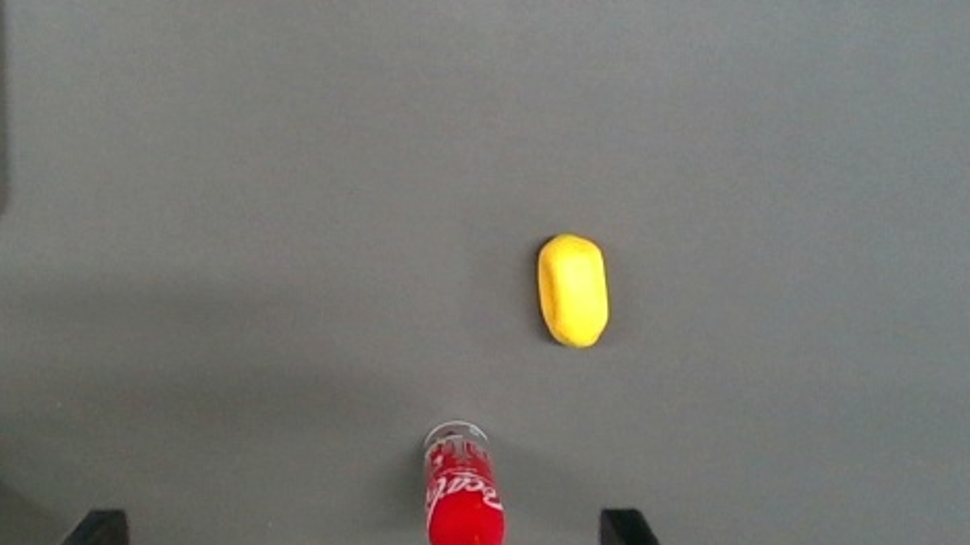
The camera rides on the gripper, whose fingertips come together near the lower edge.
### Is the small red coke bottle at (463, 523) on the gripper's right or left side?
Right

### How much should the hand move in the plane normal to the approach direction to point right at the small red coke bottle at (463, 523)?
0.043 meters to the right / 0.158 meters down

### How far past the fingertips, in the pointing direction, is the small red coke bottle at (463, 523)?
About 0.323 meters

